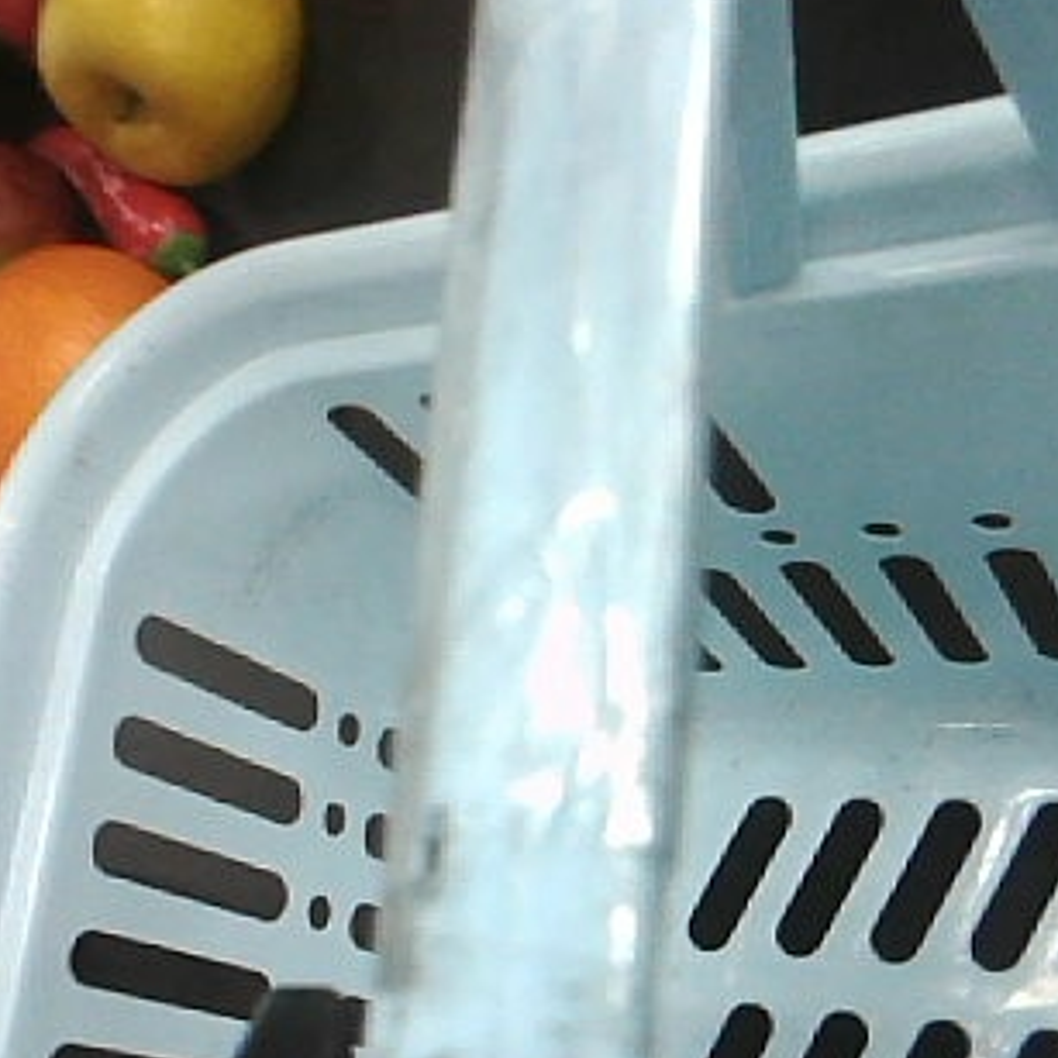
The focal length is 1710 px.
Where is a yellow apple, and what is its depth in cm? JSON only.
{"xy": [174, 29], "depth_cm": 49.4}
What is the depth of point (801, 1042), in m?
0.32
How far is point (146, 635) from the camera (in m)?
0.26
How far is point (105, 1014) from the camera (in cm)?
24.9
